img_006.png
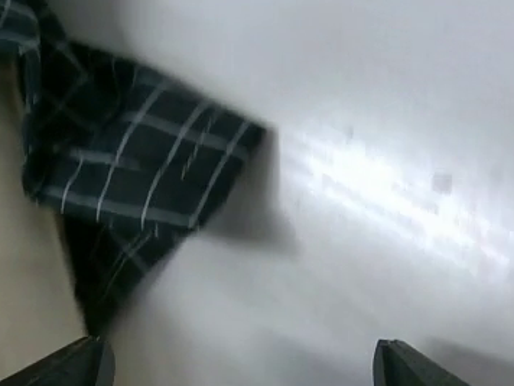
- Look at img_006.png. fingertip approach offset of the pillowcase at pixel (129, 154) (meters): 0.072
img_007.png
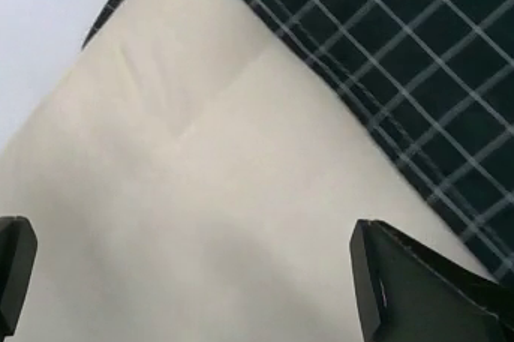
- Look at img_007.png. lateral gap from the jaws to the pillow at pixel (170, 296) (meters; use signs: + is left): 0.015
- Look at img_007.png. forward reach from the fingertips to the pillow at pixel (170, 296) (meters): 0.061
